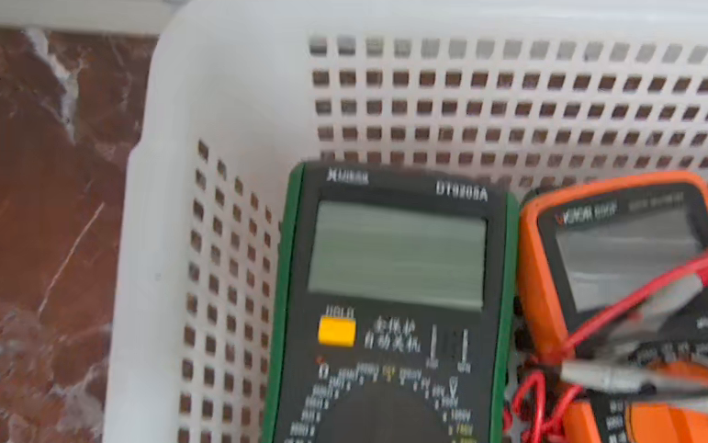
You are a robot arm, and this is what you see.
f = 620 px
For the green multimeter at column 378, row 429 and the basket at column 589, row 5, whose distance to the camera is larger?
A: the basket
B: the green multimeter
A
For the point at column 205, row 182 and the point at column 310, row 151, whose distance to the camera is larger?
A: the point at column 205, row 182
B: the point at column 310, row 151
B
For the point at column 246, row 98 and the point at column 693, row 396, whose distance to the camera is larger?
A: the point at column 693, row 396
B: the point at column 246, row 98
B
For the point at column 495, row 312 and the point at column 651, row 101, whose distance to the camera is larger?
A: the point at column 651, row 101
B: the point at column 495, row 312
A
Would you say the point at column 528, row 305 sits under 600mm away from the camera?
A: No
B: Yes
B
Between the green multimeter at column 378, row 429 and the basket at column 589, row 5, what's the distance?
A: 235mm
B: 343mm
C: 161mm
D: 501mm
C
